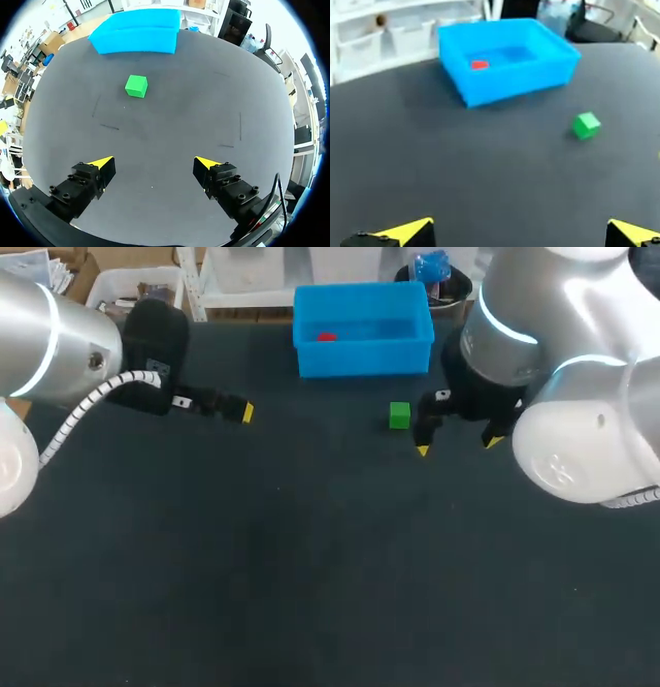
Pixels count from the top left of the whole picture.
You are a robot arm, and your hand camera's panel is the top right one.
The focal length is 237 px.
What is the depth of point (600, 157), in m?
0.36
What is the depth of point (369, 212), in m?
0.23
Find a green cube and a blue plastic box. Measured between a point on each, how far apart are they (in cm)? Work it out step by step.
Green cube: pixel (585, 125), depth ≈ 36.1 cm
Blue plastic box: pixel (521, 76), depth ≈ 38.2 cm
Gap in the image plane ≈ 12.9 cm
Depth gap = 38.2 − 36.1 = 2.1 cm
Distance = √(gap in the image plane² + depth gap²) = √(12.9² + 2.1²) = 13.1 cm
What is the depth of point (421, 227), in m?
0.09
